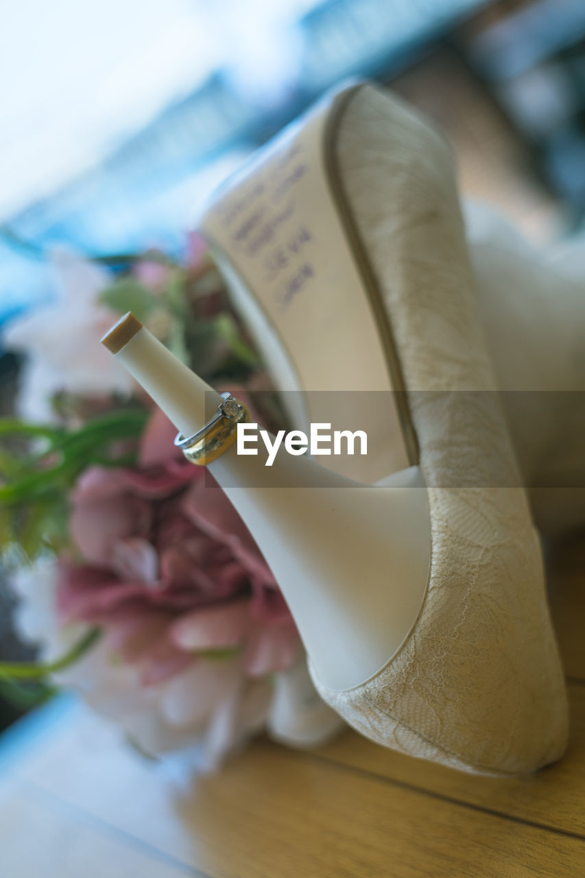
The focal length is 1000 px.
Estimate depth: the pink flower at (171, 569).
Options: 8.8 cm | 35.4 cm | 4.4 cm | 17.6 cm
35.4 cm
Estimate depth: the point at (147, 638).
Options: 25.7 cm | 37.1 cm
37.1 cm
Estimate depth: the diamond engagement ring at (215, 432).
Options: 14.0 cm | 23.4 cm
23.4 cm
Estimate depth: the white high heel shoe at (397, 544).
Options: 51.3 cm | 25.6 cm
25.6 cm
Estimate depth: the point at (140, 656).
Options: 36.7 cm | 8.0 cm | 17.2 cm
36.7 cm
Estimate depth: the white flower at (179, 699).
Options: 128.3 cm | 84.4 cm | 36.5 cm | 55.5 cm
36.5 cm
